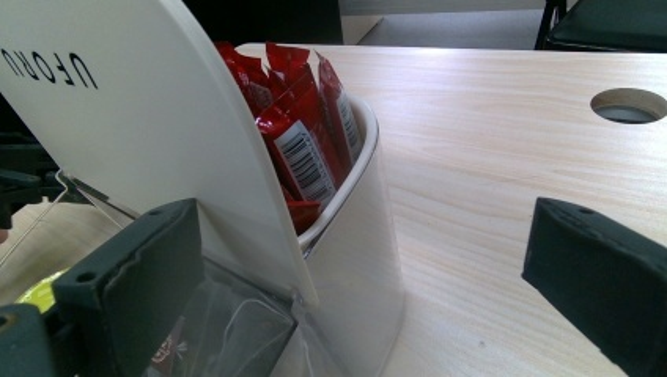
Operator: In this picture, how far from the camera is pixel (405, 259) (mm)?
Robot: 234
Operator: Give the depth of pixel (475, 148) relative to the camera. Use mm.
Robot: 289
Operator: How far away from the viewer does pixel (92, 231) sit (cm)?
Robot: 34.2
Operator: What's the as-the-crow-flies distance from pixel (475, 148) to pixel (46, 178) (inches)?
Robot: 14.4
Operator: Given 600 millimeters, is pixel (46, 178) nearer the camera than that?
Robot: yes
